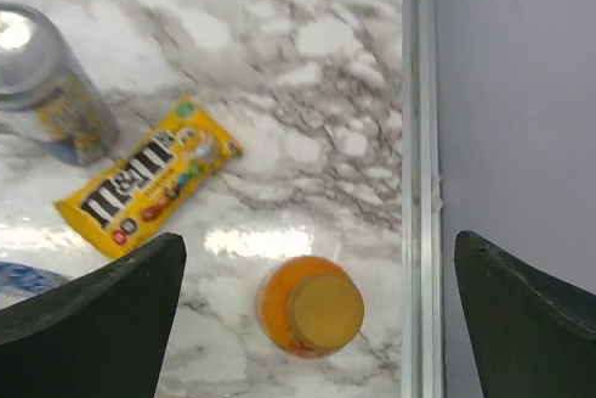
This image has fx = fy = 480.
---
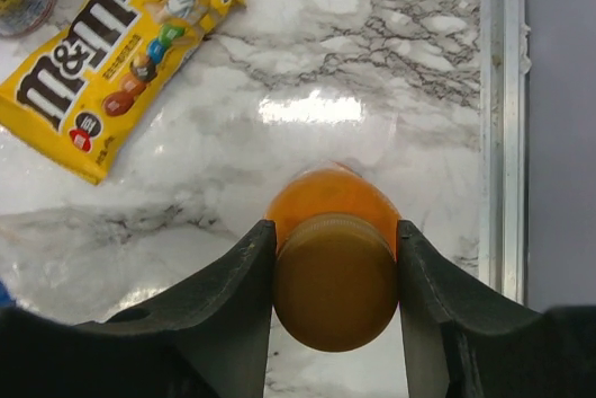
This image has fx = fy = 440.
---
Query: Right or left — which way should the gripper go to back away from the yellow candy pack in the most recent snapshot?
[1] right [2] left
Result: 1
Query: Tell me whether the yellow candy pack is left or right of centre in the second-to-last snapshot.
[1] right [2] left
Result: 2
